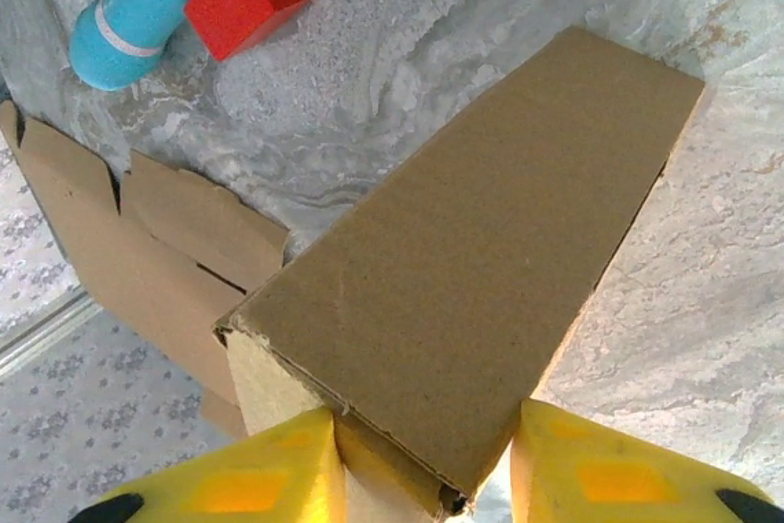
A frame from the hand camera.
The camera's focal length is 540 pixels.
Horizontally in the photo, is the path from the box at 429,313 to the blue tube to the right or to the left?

left

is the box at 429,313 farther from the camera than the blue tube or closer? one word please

closer

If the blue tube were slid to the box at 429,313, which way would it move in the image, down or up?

down

